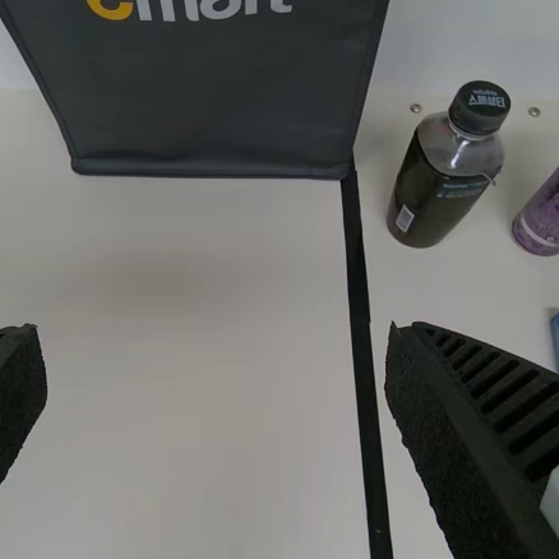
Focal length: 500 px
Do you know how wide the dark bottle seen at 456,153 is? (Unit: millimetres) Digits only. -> 72
